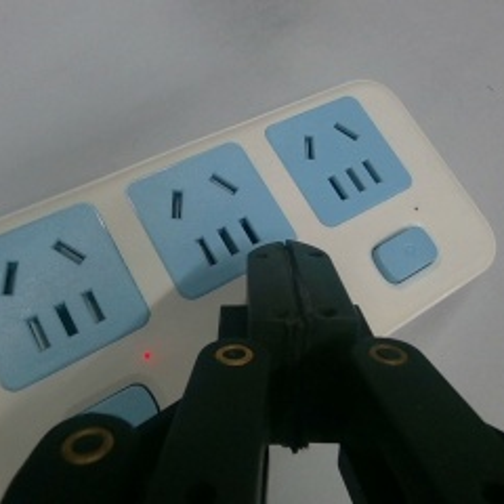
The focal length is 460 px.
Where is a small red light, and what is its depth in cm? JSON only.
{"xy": [148, 353], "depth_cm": 10.3}
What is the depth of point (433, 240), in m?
0.129
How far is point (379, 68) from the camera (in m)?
0.188
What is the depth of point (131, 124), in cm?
15.7
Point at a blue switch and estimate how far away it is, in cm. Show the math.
Location: (406, 255)
Opposite edges: (393, 236), (416, 272)
Span in the image = sqrt((416 - 393)^2 + (272 - 236)^2) = 43 px
True span ≈ 1.1 cm
Distance = focal length * true span / span in the image = 460 * 1.1 / 43 = 11.8 cm
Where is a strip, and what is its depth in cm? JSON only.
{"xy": [112, 261], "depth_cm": 10.7}
